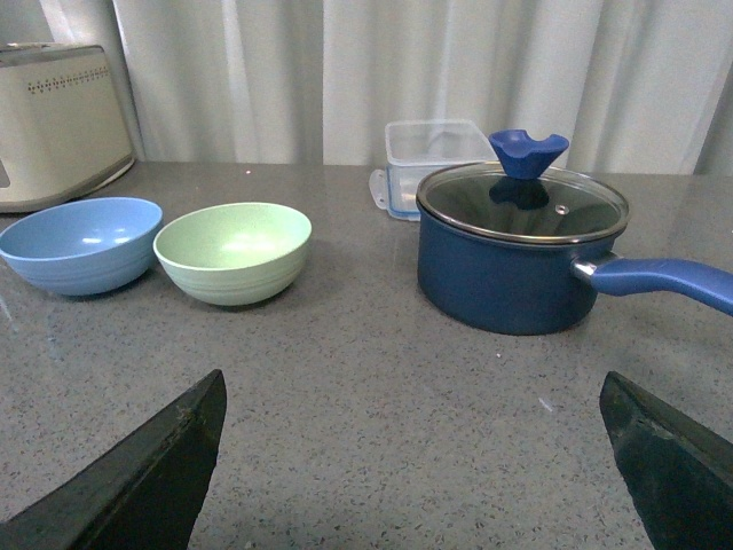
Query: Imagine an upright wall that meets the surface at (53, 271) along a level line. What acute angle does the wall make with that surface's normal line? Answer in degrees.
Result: 73°
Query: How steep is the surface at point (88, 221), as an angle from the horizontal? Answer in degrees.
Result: 60°
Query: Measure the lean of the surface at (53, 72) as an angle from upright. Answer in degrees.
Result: 1°
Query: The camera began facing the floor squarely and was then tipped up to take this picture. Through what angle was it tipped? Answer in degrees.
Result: 60°
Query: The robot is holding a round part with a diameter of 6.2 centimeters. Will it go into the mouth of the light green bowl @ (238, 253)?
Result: yes
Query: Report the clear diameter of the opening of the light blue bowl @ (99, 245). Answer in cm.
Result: 12.8 centimeters
